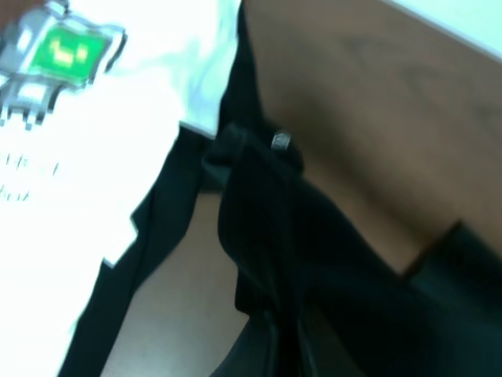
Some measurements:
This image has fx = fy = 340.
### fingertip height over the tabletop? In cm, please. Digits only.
23.6

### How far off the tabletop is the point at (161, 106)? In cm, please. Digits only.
4.2

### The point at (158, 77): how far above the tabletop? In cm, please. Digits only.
4.4

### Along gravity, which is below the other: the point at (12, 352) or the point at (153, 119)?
point at (12, 352)

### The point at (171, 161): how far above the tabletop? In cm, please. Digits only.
1.8

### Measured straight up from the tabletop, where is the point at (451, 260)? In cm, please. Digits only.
0.0

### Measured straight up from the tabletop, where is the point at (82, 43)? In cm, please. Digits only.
1.6

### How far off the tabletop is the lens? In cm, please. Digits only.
33.5

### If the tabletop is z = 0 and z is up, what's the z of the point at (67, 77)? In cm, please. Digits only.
1.6

